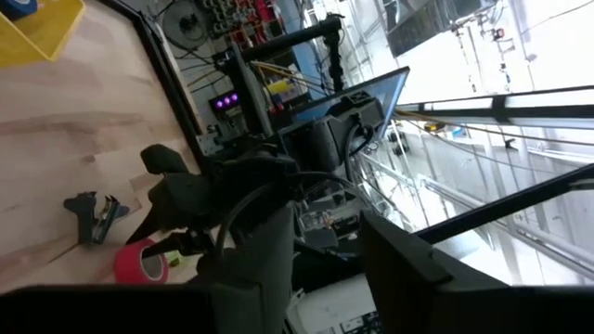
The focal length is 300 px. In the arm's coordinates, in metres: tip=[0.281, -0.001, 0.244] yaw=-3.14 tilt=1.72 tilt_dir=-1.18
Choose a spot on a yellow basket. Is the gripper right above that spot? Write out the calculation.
Yellow basket: at (44, 31)
Where the gripper would land: left of the picture
Error right in the picture ~ -0.267 m (measured parallel to the ground, though from here the point appears right of the landing spot)
Error up in the picture ~ 0.191 m
Picture right, in the arm's axes = (cos(yaw), sin(yaw)) = (cos(-3.14), sin(-3.14)) = (-1.000, -0.002)
Picture up, in the arm's axes = (-sin(yaw), cos(yaw)) = (0.002, -1.000)
Move = error right * picture right + error up * picture up = -0.267 * (-1.000, -0.002) + 0.191 * (0.002, -1.000) = (0.267, -0.190) m
Target = tip + move = (0.281, -0.001) + (0.267, -0.190) = (0.548, -0.191) m
Distance to move = sqrt(0.267**2 + (-0.190)**2) = 0.328 m
Lined up (within 0.02 m)? 0.328 >= 0.02, so no
